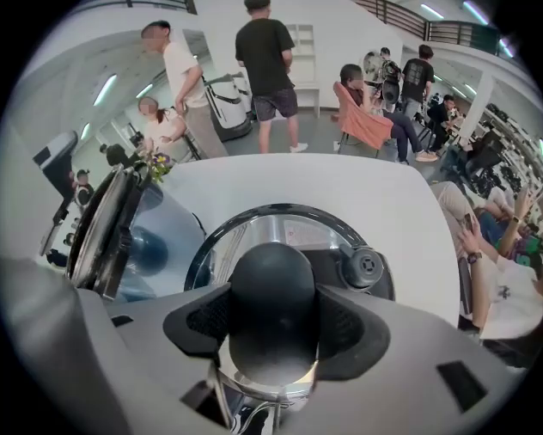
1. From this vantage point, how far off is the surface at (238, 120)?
approx. 1.948m
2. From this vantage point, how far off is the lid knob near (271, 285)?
approx. 0.088m
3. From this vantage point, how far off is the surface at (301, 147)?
approx. 1.728m
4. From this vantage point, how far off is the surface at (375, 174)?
approx. 0.297m
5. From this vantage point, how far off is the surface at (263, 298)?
approx. 0.086m
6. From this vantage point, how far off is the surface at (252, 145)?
approx. 1.985m
